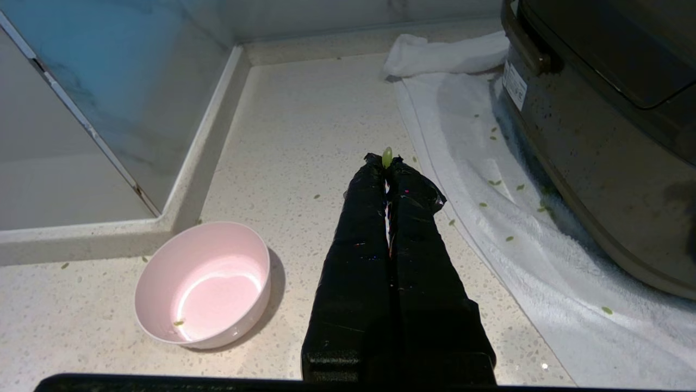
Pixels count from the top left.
Q: Depth estimate for the pink bowl near (x=204, y=283), please. I need it in centimeters. Round it. Just the number.
A: 35
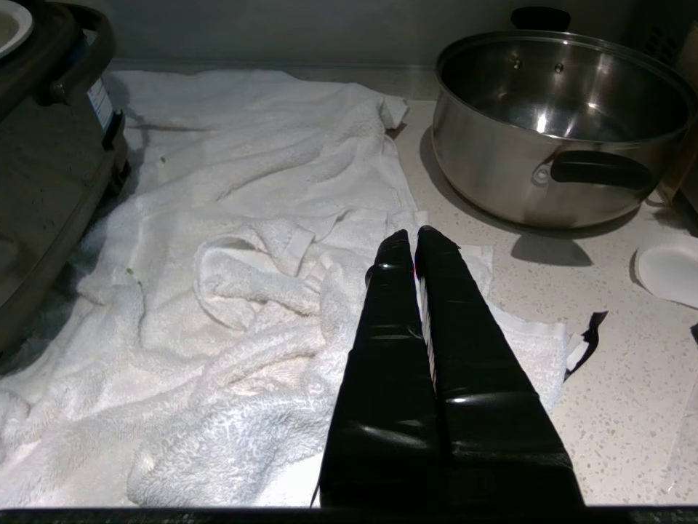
Q: Depth estimate for the surface at (x=495, y=53), please. I need it in centimeters. Round it. Just the number.
A: 51
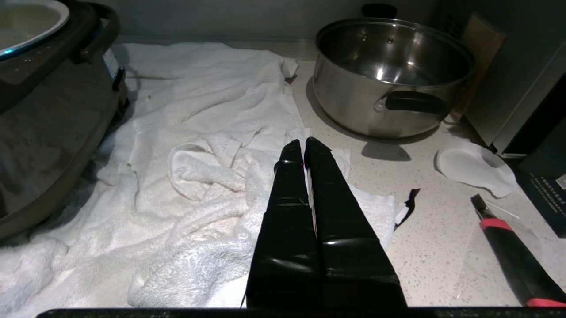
Q: Depth estimate for the surface at (x=198, y=222), please. I need it in centimeters. Round it. Just the number.
A: 31
